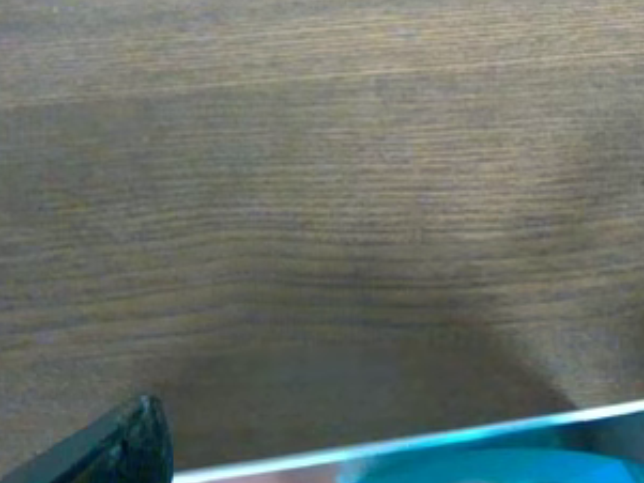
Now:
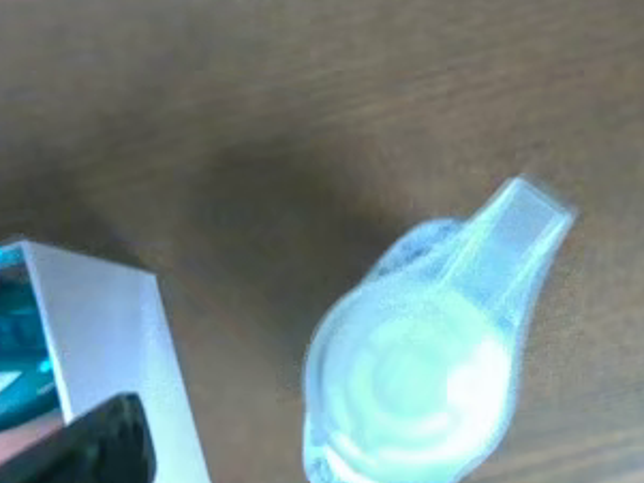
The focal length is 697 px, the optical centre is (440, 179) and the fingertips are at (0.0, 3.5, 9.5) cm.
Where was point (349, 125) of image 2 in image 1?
out of view
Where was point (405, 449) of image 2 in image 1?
out of view
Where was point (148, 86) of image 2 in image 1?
[582, 192]
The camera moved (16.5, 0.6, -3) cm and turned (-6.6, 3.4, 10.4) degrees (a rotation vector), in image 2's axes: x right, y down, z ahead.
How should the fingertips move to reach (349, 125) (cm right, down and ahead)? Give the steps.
In image 1: out of view, so can't triangulate
Depth by eye: about 29.9 cm
Right of the camera = (x - centre x) * depth / focal length = (349 - 440) * 29.9 / 697 = -3.9 cm
Down from the camera = (y - centre y) * depth / focal length = (125 - 179) * 29.9 / 697 = -2.3 cm
From the fingertips = (right, down, depth) - fingertips = (-3.9, -2.3, 29.9) - (0.0, 3.5, 9.5) = (-3.9, -5.8, 20.4) cm
Would closing now pinch that exact spot? no
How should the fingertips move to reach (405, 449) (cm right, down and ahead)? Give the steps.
In image 1: out of view, so can't triangulate
Depth by eye: about 11.3 cm
Right of the camera = (x - centre x) * depth / focal length = (405 - 440) * 11.3 / 697 = -0.6 cm
Down from the camera = (y - centre y) * depth / focal length = (449 - 179) * 11.3 / 697 = 4.4 cm
From the fingertips = (right, down, depth) - fingertips = (-0.6, 4.4, 11.3) - (0.0, 3.5, 9.5) = (-0.6, 0.9, 1.8) cm
Would closing now pinch that exact spot? maybe
